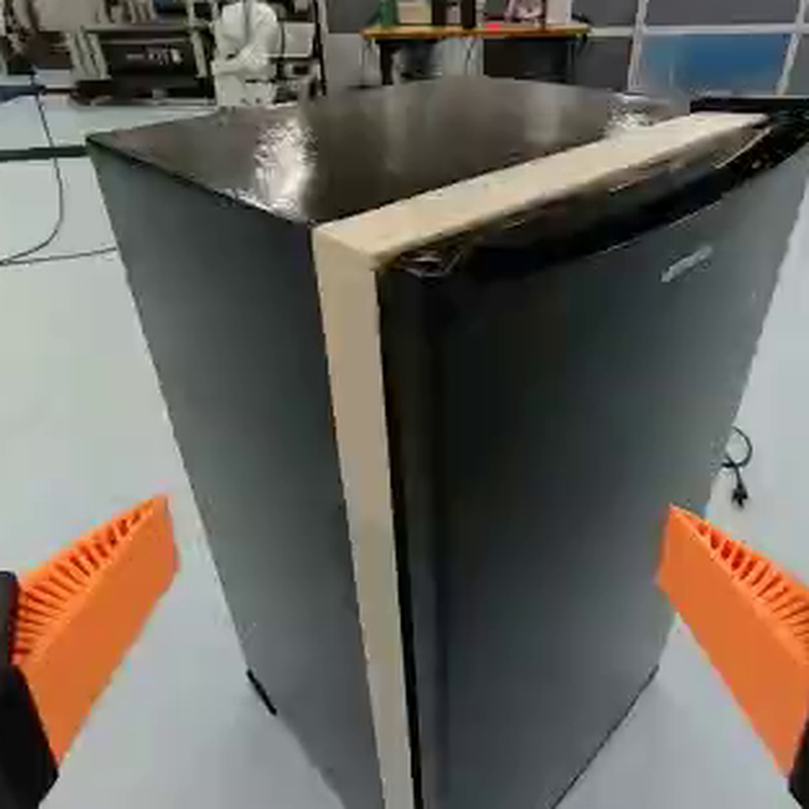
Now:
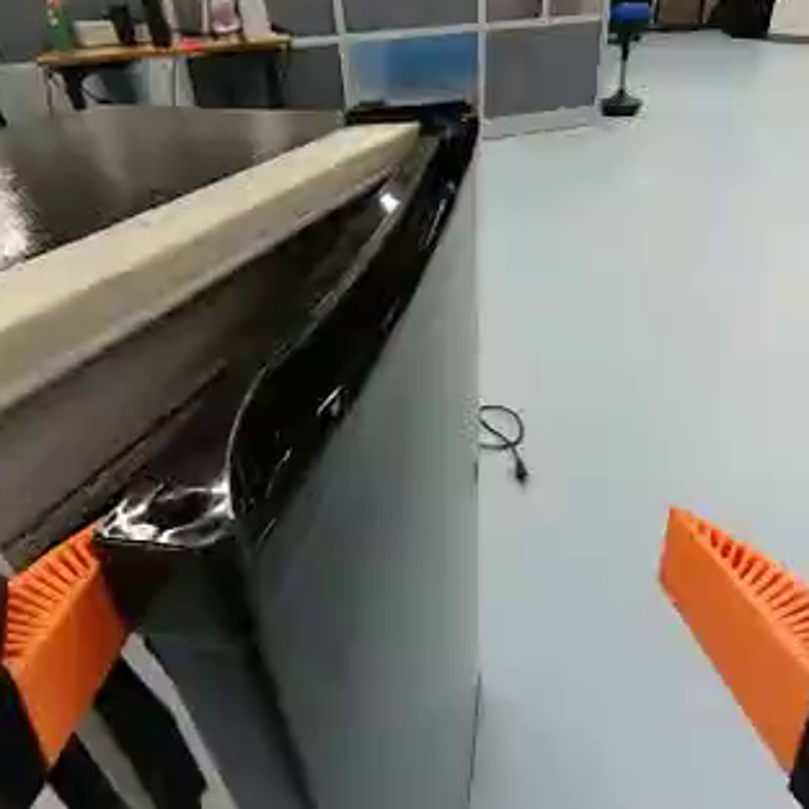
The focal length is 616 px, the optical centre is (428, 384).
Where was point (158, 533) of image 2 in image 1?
moved
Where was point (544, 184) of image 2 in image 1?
out of view
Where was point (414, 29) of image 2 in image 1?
[720, 27]
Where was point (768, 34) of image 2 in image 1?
out of view
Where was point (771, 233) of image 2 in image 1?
out of view
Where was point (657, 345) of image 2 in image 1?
out of view
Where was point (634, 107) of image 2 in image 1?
out of view
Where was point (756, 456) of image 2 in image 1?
out of view
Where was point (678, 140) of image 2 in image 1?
out of view
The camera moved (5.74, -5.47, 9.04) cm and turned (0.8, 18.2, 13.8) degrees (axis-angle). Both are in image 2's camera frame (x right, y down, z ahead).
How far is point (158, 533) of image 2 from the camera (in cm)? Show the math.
Match in image 1: it moved, so can't triangulate
Estimated depth ≈ 15.0 cm
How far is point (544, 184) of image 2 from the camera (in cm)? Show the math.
Match in image 1: out of view, so can't triangulate
Estimated depth ≈ 311.8 cm
